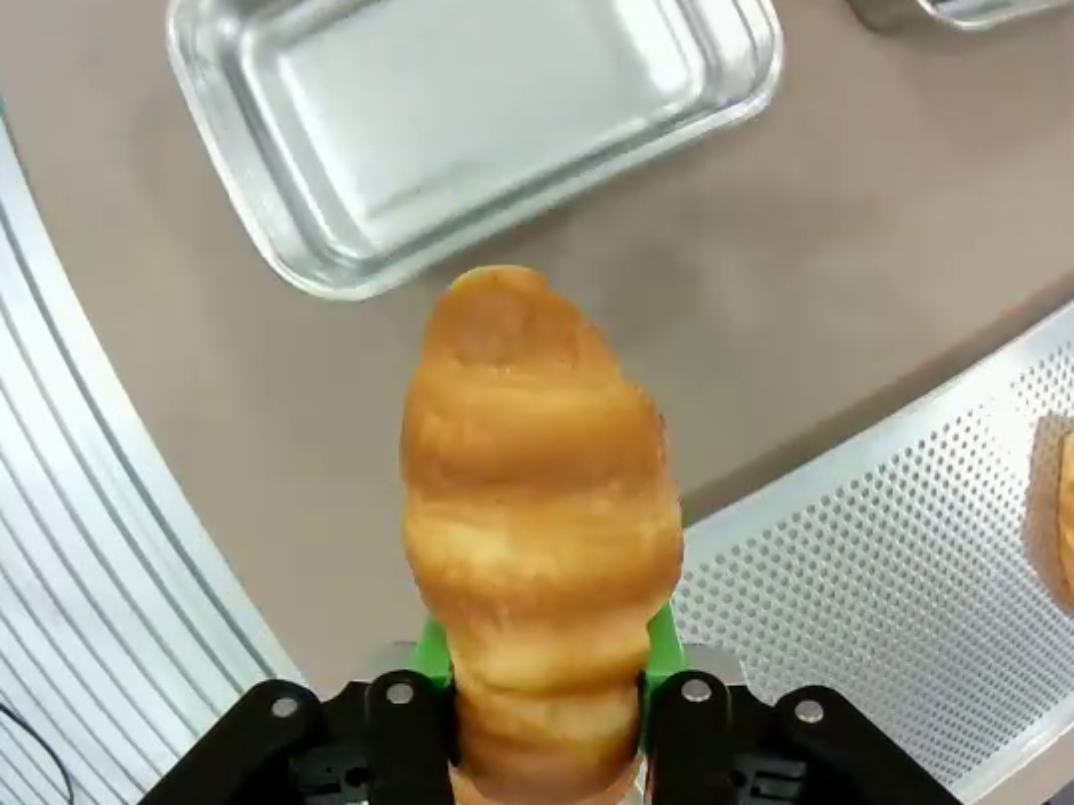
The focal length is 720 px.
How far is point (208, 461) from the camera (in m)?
0.275
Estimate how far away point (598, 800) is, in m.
0.112
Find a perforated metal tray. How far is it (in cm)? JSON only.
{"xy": [887, 574], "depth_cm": 33.0}
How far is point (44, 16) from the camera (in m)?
0.223
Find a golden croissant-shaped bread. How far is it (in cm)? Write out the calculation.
Pixel: (540, 493)
Endpoints: (417, 578), (681, 538)
Apparent size = sqrt((681 - 417)**2 + (578 - 538)**2) = 267 px
True size ~ 4.2 cm
Distance from the camera = focal length * true size / apparent size = 720 * 4.2 / 267 = 11.3 cm
